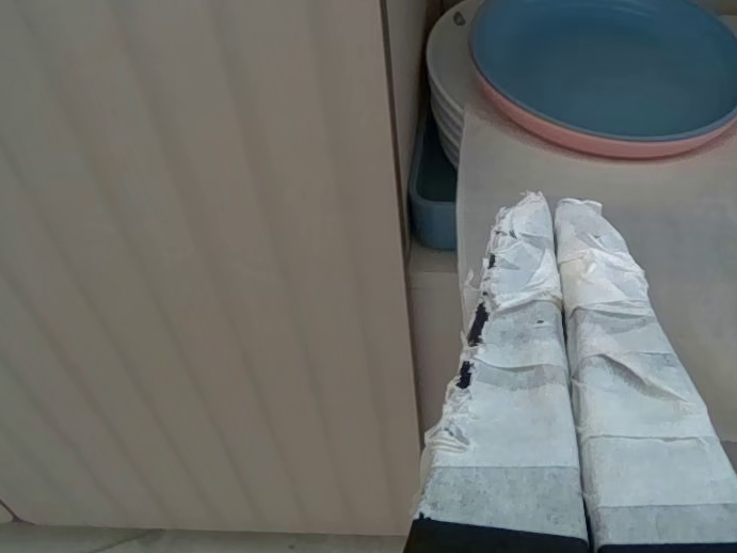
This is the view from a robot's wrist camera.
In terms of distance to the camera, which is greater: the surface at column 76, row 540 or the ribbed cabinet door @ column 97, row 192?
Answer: surface at column 76, row 540
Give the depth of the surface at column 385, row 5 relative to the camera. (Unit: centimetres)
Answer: 29.9
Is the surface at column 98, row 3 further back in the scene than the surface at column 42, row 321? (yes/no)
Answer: no
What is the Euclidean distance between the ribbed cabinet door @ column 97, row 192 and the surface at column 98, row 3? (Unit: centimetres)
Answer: 10.9
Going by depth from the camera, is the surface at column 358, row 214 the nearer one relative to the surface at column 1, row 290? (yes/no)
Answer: yes
